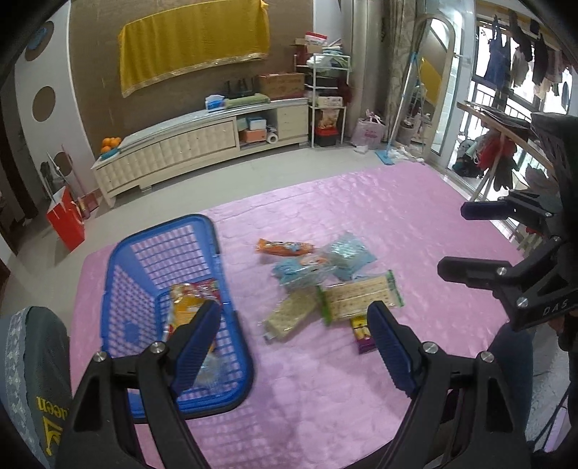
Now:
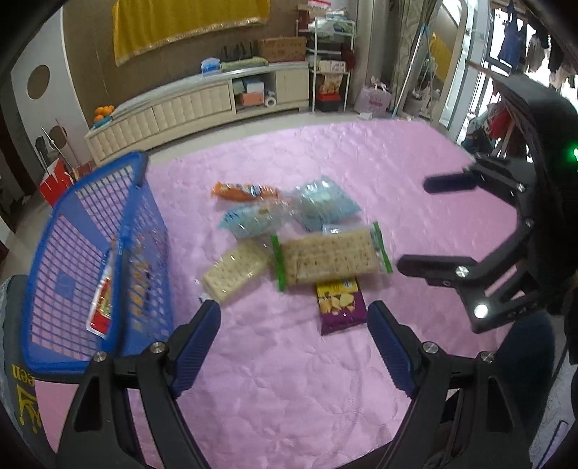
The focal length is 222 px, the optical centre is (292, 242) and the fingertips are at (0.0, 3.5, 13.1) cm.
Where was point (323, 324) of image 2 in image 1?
[359, 346]
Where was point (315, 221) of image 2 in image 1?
[346, 272]
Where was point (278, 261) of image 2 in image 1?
[323, 304]
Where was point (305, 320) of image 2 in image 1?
[346, 345]
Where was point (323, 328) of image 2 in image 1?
[360, 349]
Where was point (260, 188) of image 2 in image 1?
[299, 245]
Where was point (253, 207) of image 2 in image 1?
[306, 267]
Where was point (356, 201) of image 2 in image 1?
[372, 251]
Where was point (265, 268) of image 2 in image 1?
[313, 310]
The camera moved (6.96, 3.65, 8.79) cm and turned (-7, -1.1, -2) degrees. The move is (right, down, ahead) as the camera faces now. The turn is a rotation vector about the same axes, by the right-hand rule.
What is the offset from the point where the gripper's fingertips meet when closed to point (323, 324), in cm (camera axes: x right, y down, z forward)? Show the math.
Match in image 1: (359, 346)
Lens distortion: too large to triangulate
Depth ≈ 22.2 cm
Right of the camera ≈ 3.3 cm
Down from the camera ≈ 8.7 cm
Offset = (right, down, depth) - fingertips = (3.3, 8.7, 22.2) - (0.0, 3.5, 13.1) = (3.3, 5.2, 9.1) cm
Between the fingers? no
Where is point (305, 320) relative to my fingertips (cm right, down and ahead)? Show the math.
Match in image 1: (346, 345)
Lens distortion: too large to triangulate
Depth ≈ 23.5 cm
Right of the camera ≈ 1.4 cm
Down from the camera ≈ 8.7 cm
Offset = (right, down, depth) - fingertips = (1.4, 8.7, 23.5) - (0.0, 3.5, 13.1) = (1.4, 5.2, 10.4) cm
Between the fingers? no
